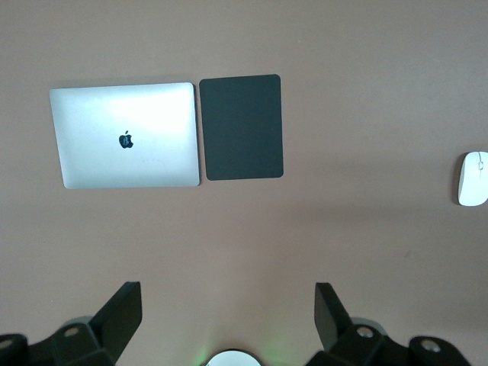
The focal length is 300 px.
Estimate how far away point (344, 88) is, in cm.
58.5
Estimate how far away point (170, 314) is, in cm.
70.8
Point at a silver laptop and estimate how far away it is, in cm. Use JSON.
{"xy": [124, 136], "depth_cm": 61.8}
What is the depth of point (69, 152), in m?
0.63
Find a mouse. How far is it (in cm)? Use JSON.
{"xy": [473, 181], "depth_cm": 58.8}
